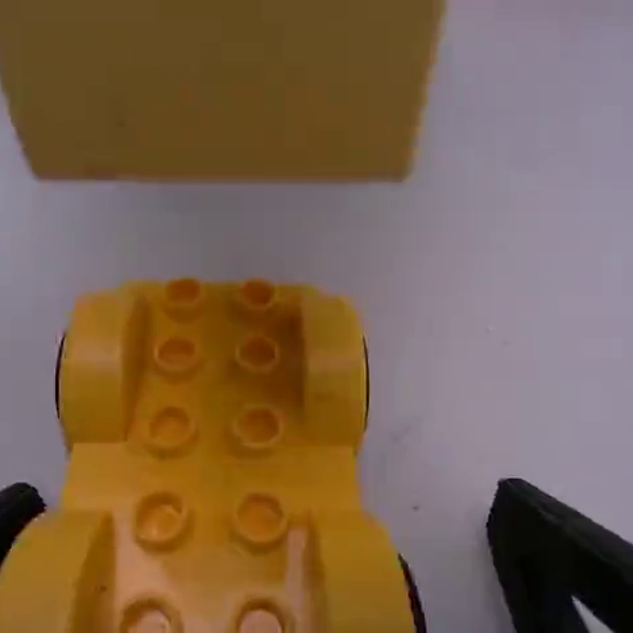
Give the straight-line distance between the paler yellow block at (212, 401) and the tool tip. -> 2.3 cm
